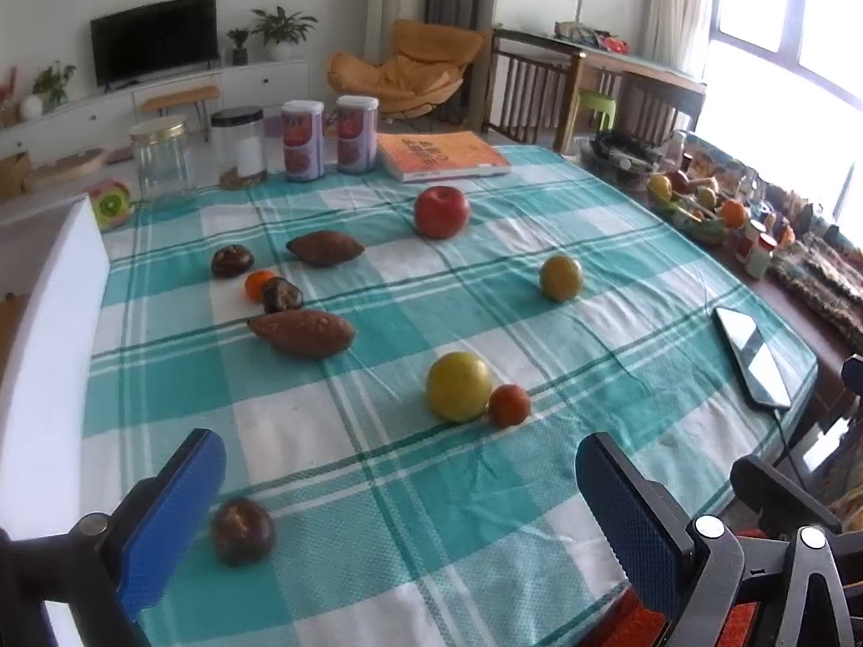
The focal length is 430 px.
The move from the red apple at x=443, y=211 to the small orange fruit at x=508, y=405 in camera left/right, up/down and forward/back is 29 millimeters to the right, 187 millimeters down and 182 millimeters back.
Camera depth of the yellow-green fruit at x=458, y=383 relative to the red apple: closer.
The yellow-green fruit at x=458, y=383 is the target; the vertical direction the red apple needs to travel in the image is down.
